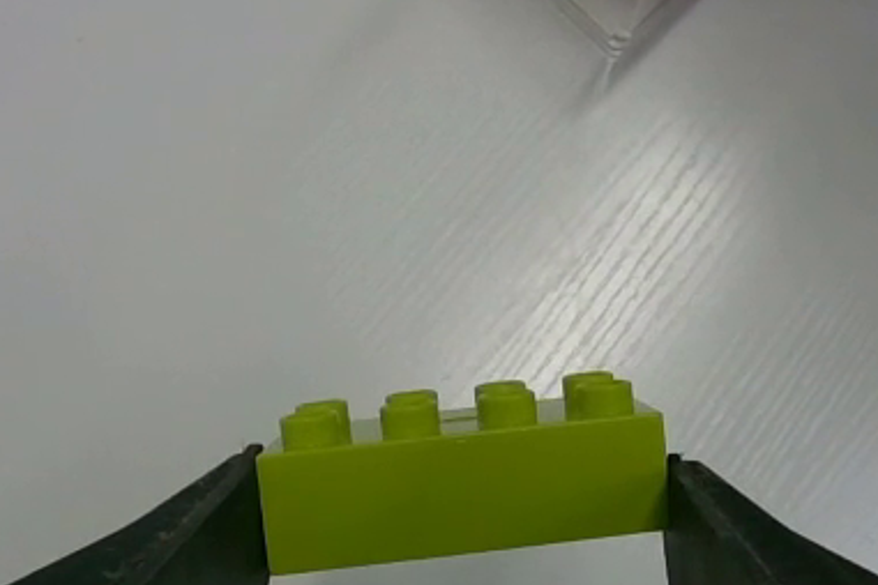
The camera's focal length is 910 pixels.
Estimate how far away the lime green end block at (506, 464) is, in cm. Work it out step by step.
Physical size ≈ 6.3 cm
Endpoints: (262, 492), (665, 446)
Size in the image = √((665 - 262)² + (492 - 446)²) = 406 px
Depth = focal length × physical size / size in the image = 910 × 6.3 / 406 = 14.1 cm
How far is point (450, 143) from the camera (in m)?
0.332
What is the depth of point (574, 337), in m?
0.322
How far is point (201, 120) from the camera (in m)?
0.332
